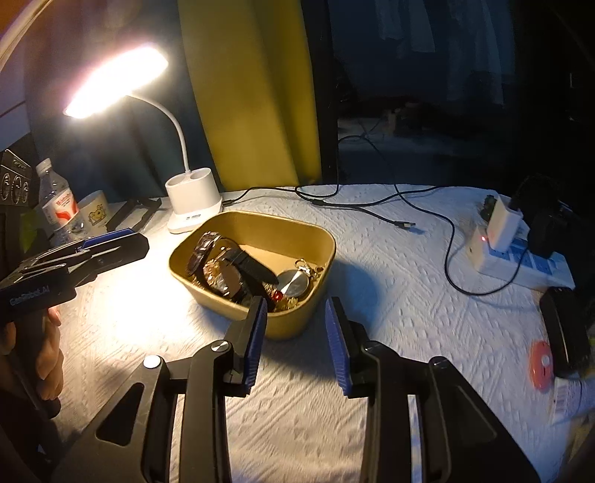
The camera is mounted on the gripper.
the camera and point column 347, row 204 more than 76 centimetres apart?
nope
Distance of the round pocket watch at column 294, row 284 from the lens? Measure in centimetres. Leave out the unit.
22.6
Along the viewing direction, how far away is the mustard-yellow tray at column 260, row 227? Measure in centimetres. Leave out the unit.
27.0
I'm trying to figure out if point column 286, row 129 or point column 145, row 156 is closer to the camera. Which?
point column 286, row 129
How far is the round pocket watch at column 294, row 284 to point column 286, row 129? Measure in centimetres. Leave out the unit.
26.1
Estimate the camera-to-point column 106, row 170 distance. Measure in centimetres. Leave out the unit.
42.8
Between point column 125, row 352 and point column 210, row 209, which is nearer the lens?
point column 125, row 352
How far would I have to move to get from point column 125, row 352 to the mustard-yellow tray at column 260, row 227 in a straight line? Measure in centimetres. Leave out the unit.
22.6
